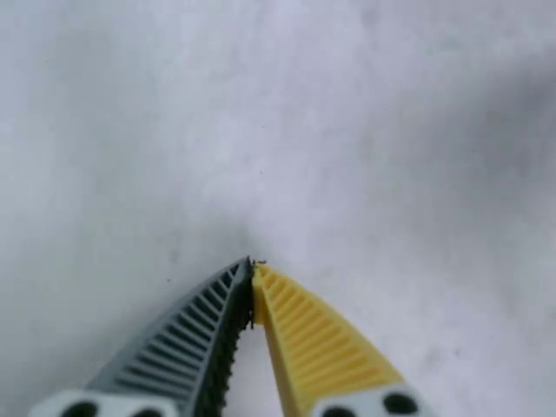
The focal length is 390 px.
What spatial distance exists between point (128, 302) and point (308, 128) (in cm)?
9.0

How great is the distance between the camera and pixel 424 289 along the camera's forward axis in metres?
0.135

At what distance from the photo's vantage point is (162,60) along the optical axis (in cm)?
15.0

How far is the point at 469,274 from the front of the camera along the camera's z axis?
0.134m

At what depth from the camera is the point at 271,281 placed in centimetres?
11.8

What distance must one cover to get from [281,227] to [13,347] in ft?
0.342

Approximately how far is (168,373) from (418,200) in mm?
98

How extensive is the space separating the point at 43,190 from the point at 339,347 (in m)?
0.121

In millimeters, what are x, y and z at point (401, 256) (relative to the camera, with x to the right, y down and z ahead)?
(42, 16, 136)

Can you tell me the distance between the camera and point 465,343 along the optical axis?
5.20 inches

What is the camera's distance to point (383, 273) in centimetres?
13.6

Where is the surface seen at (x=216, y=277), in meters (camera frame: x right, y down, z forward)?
(-0.019, 0.020, 0.116)

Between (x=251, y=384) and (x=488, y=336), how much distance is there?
0.081 meters

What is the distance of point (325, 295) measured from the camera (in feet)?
0.446

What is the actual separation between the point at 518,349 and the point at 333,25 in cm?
13.1

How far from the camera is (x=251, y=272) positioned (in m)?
0.124

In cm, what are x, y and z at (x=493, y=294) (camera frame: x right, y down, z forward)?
(7.2, 2.9, 13.3)

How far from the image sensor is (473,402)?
130 mm
